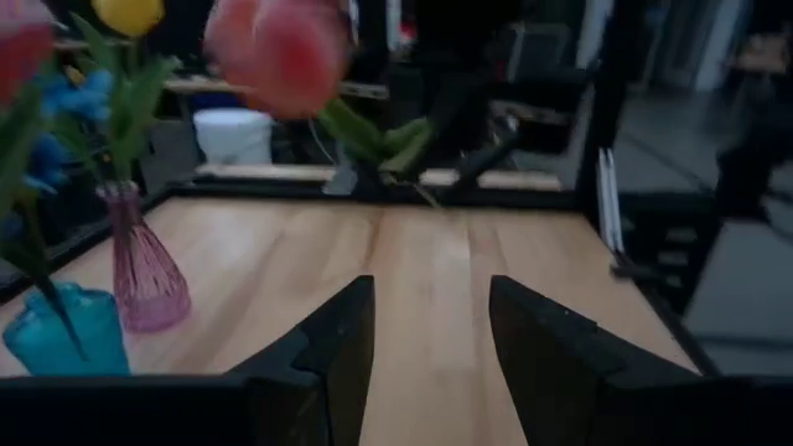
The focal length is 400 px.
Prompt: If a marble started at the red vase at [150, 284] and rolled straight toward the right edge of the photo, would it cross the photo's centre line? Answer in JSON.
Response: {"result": "yes"}

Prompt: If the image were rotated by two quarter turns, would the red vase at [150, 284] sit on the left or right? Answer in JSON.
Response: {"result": "right"}

